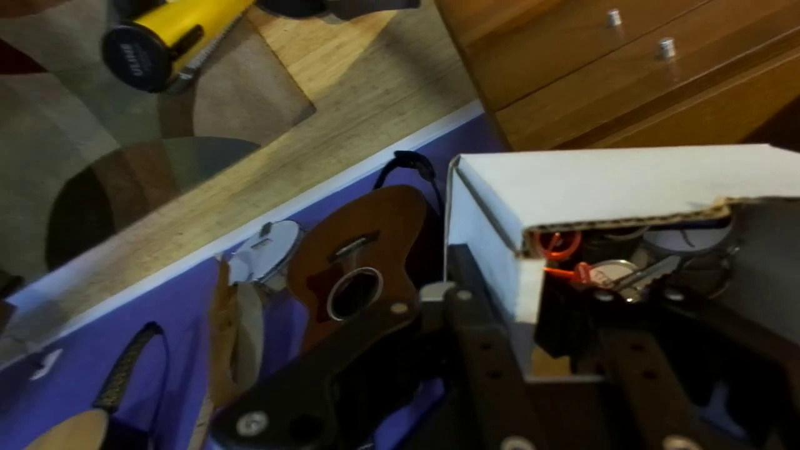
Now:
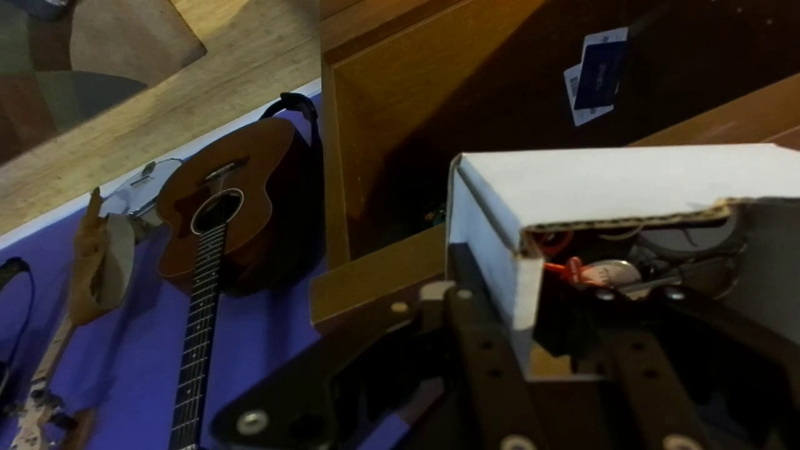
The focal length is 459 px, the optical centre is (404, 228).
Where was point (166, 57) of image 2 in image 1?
[279, 118]
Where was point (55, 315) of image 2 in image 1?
[187, 380]
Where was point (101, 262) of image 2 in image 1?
[235, 338]
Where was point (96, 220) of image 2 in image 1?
[227, 291]
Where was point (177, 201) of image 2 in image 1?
[308, 278]
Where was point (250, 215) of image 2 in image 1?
hidden
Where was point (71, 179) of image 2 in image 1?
[190, 234]
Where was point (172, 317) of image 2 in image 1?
hidden
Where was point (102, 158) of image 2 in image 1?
[218, 214]
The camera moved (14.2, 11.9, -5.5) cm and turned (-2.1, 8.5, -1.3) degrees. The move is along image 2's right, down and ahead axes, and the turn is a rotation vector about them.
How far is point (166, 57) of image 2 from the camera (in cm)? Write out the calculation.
Match in image 1: (279, 118)
Lens distortion: small
With the camera's turn undone = (279, 118) rotated by (2.1, -8.5, 1.3) degrees = (203, 90)
Disparity in x = 203 − 166 = 37 px
Pixels from centre = 203 − 404 = -201 px
Depth = (focal length × move right − pixels from centre × move ahead) ÷ disparity = (459 × 14.2 − (-201) × (-5.5)) ÷ 37 = (6517.8 − 1105.5) ÷ 37 = 5412.3 ÷ 37 = 146.3 cm
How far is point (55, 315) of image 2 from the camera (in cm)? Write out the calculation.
Match in image 1: (187, 380)
Lens distortion: small
With the camera's turn undone = (187, 380) rotated by (2.1, -8.5, 1.3) degrees = (96, 368)
Disparity in y = 368 − 315 = 53 px
Pixels from centre = 368 − 228 = 140 px
Depth = (focal length × move down − pixels from centre × move ahead) ÷ disparity = (459 × 11.9 − 140 × (-5.5)) ÷ 53 = (5462.1 − (-770)) ÷ 53 = 6232.1 ÷ 53 = 117.6 cm
